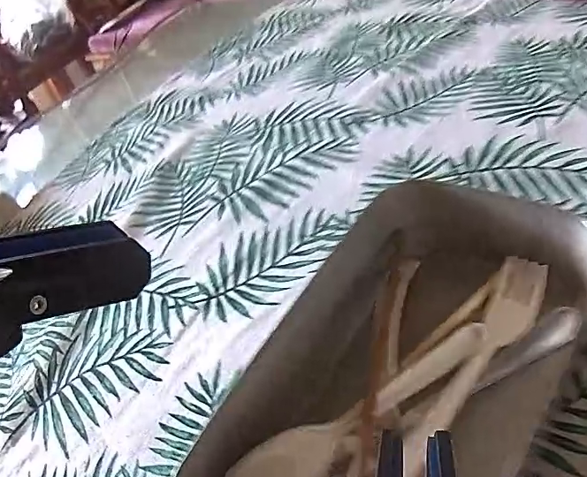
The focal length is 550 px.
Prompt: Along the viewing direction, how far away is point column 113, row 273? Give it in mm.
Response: About 155 millimeters from the camera.

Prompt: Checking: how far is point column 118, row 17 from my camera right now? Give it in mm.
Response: I'd say 1547 millimeters.

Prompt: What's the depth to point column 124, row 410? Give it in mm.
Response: I'd estimate 315 millimeters.

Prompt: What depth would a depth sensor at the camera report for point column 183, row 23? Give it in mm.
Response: The camera is 879 millimeters from point column 183, row 23.

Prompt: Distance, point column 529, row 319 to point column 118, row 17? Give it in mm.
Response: Estimated: 1637 millimeters.

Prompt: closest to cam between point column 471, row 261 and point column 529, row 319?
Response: The closer one is point column 529, row 319.

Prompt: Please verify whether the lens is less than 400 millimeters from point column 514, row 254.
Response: yes

